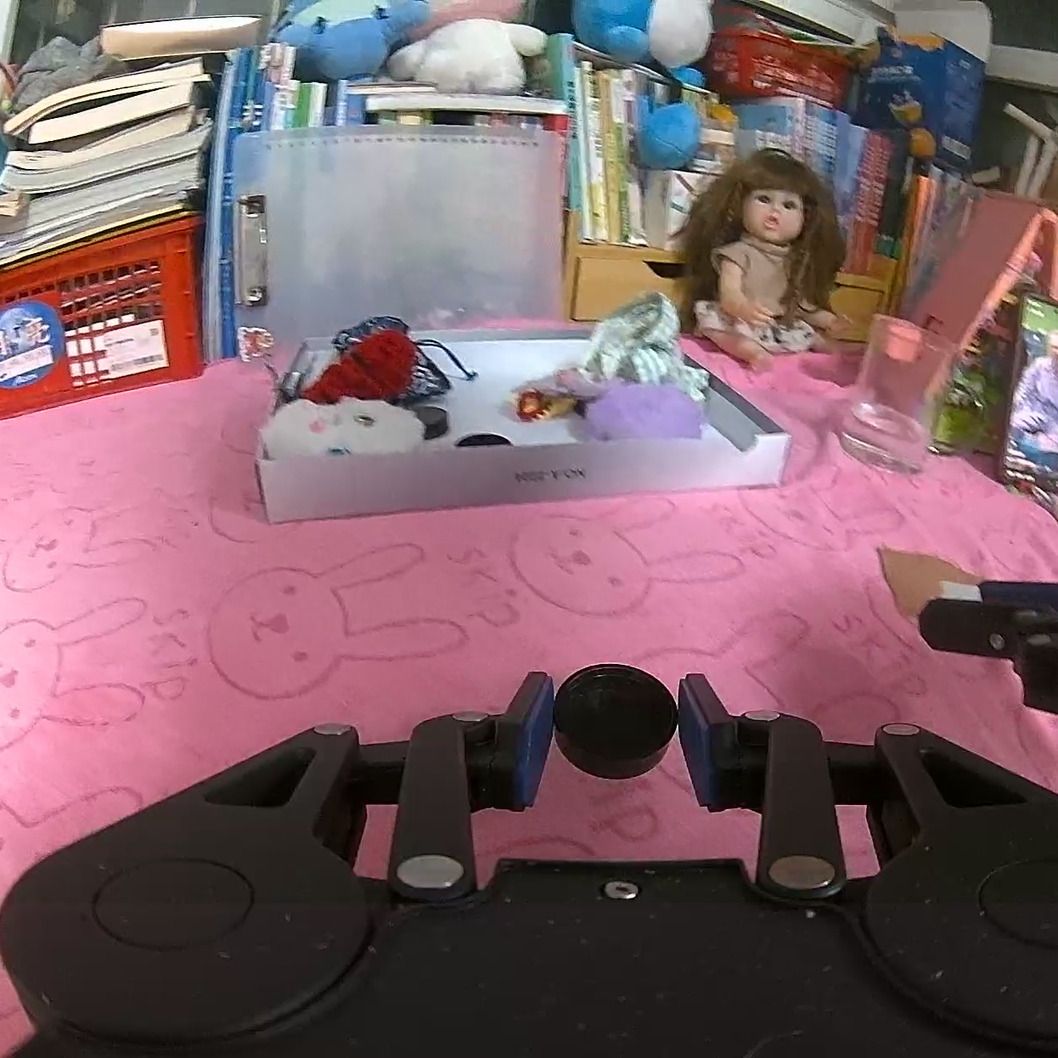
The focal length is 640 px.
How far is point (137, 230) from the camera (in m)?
0.351
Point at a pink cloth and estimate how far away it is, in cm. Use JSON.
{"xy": [197, 543], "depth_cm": 25.8}
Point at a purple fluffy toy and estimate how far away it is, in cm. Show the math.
Location: (640, 413)
Edges: (585, 411), (702, 411)
Span in pixels = 702 - 585 = 117 px
Real span ~ 7.0 cm
Distance = focal length * real span / span in pixels = 640 * 7.0 / 117 = 38.3 cm
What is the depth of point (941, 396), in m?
0.453
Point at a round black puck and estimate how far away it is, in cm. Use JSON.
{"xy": [615, 721], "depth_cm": 15.2}
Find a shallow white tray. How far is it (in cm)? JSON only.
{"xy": [530, 488], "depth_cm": 31.9}
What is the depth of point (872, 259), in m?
0.795
